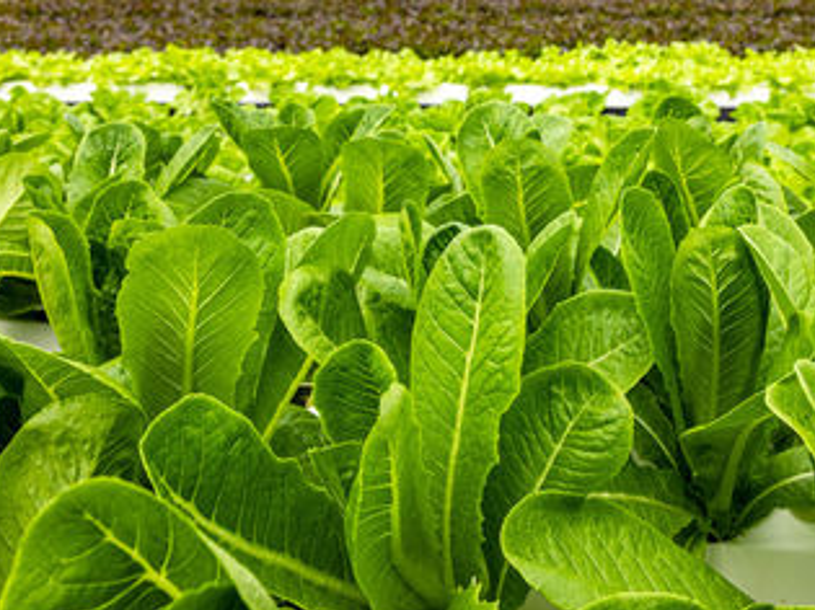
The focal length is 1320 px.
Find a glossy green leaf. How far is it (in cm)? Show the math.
Location: (467, 386)
Opposite edges: (448, 588), (479, 228)
Apparent size = √((479 - 448)² + (588 - 228)²) = 361 px
Actual size ≈ 17.6 cm
Distance = focal length · actual size / apparent size = 1320 · 17.6 / 361 = 64.4 cm
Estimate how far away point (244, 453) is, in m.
0.603
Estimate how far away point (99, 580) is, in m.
0.488
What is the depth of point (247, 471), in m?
0.607
